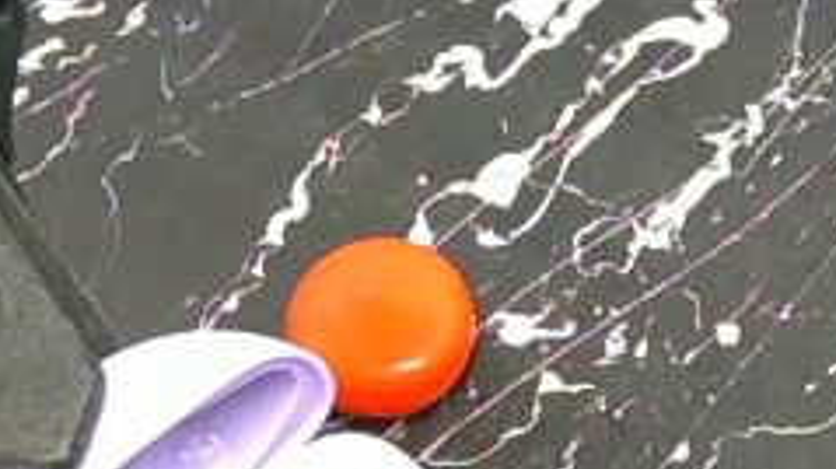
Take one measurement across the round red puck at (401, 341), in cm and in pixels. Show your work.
True span: about 4.9 cm
Endpoints: (336, 250), (442, 398)
Apparent span = sqrt((442 - 336)^2 + (398 - 250)^2) = 182 px
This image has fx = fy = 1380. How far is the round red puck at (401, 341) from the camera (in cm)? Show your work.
Depth = focal length * true span / apparent span = 1380 * 4.9 / 182 = 37.2 cm
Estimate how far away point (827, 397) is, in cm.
35.8
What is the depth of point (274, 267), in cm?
38.8
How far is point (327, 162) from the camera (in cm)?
40.2
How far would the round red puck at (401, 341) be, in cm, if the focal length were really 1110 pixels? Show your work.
Depth = focal length * true span / apparent span = 1110 * 4.9 / 182 = 29.9 cm
